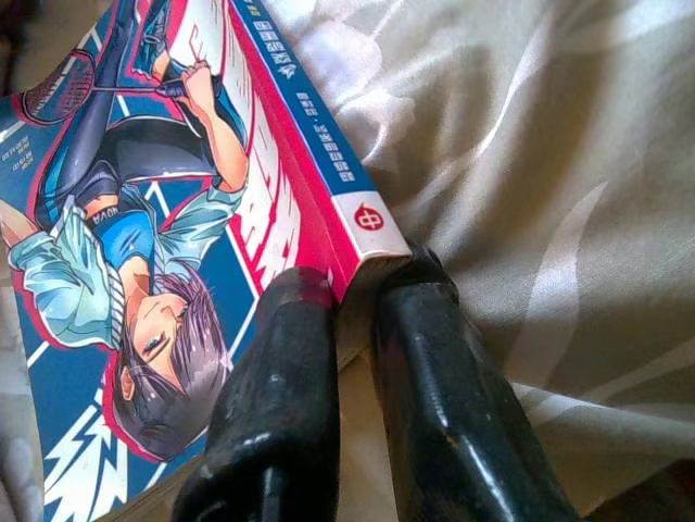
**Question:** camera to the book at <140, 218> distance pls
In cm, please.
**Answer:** 15.8 cm or so.

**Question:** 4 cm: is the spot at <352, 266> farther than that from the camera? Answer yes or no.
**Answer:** Yes.

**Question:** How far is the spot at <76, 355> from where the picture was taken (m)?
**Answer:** It's 0.157 m away.

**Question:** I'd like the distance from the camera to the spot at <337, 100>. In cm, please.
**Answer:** Close to 11.6 cm.

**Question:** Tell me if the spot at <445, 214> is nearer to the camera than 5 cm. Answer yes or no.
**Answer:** No.

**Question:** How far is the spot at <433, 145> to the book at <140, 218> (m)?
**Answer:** ~0.112 m

